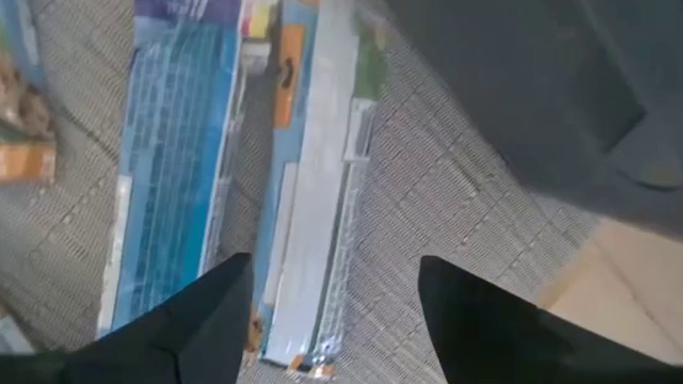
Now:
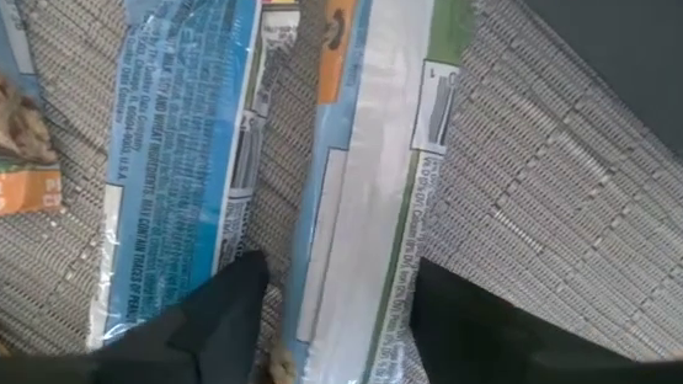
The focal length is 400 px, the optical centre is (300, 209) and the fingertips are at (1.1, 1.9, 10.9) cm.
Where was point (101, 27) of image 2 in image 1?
[101, 34]
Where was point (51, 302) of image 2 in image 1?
[32, 257]
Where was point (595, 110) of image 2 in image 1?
[470, 144]
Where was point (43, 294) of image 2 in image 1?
[26, 250]
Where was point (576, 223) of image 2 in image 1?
[452, 224]
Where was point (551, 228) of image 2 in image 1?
[435, 227]
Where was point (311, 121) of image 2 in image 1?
[270, 141]
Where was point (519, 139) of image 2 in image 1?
[417, 160]
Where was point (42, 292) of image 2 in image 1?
[25, 248]
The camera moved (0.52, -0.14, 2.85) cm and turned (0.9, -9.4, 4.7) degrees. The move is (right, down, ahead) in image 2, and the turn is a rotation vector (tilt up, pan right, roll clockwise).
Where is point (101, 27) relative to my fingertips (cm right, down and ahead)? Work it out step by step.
In image 1: (101, 34)
Lens distortion: small
Corrected for the turn = (101, 34) rotated by (-0.9, 9.4, -4.7) degrees = (166, 66)
Disparity in x = 166 - 101 = 65 px
Pixels from centre = 166 - 300 = -134 px
Depth = (focal length * move right - pixels from centre * move ahead) / disparity = (400 * 0.52 - (-134) * 2.85) / 65 = (208 - (-381.9)) / 65 = 589.9 / 65 = 9.1 cm
Right of the camera = (x - centre x) * depth / focal length = (101 - 300) * 9.1 / 400 = -4.5 cm
Down from the camera = (y - centre y) * depth / focal length = (27 - 209) * 9.1 / 400 = -4.1 cm
Offset = (right, down, depth) - fingertips = (-4.5, -4.1, 9.1) - (1.1, 1.9, 10.9) = (-5.6, -6.0, -1.8) cm
Would closing now pinch that exact spot? no
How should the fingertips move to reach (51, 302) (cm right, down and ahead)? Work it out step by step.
In image 1: (32, 257)
Lens distortion: small
Corrected for the turn = (32, 257) rotated by (-0.9, 9.4, -4.7) degrees = (122, 276)
Disparity in x = 122 - 51 = 71 px
Pixels from centre = 122 - 300 = -178 px
Depth = (focal length * move right - pixels from centre * move ahead) / disparity = (400 * 0.52 - (-178) * 2.85) / 71 = (208 - (-507.3)) / 71 = 715.3 / 71 = 10.1 cm
Right of the camera = (x - centre x) * depth / focal length = (51 - 300) * 10.1 / 400 = -6.3 cm
Down from the camera = (y - centre y) * depth / focal length = (302 - 209) * 10.1 / 400 = 2.3 cm
Offset = (right, down, depth) - fingertips = (-6.3, 2.3, 10.1) - (1.1, 1.9, 10.9) = (-7.4, 0.4, -0.8) cm
Would closing now pinch that exact spot? no
